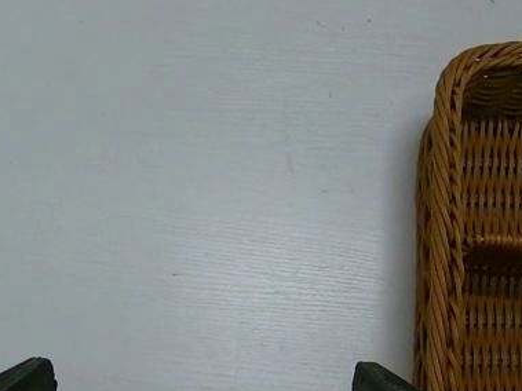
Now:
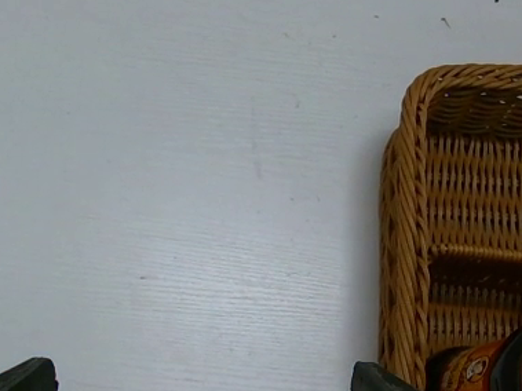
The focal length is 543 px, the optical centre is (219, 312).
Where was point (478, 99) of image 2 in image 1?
[521, 79]
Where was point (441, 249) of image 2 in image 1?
[477, 240]
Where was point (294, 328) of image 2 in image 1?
[326, 322]
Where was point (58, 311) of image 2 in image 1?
[93, 308]
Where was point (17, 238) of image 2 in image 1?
[54, 238]
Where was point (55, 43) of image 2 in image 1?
[89, 45]
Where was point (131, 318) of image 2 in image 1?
[163, 314]
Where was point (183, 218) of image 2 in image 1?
[214, 213]
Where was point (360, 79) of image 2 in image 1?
[396, 64]
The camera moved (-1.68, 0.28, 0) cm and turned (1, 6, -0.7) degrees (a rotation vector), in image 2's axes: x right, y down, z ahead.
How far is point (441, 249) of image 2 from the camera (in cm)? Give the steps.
In image 1: (477, 240)
Lens distortion: small
Without the rotation = (477, 240) rotated by (-1, -6, 0.7) degrees = (411, 255)
Parallax in x = 411 − 441 = -30 px
Pixels from centre = 411 − 219 = 192 px
Depth = (focal length × move right − pixels from centre × move ahead) / parallax = (543 × (-1.68) − 192 × 0) / (-30) = (-912.24 − 0) / (-30) = -912.24 / (-30) = 30.4 cm
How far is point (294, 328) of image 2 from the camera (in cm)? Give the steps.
In image 1: (326, 322)
Lens distortion: small
Without the rotation = (326, 322) rotated by (-1, -6, 0.7) degrees = (268, 332)
Parallax in x = 268 − 294 = -26 px
Pixels from centre = 268 − 219 = 49 px
Depth = (focal length × move right − pixels from centre × move ahead) / parallax = (543 × (-1.68) − 49 × 0) / (-26) = (-912.24 − 0) / (-26) = -912.24 / (-26) = 35.1 cm
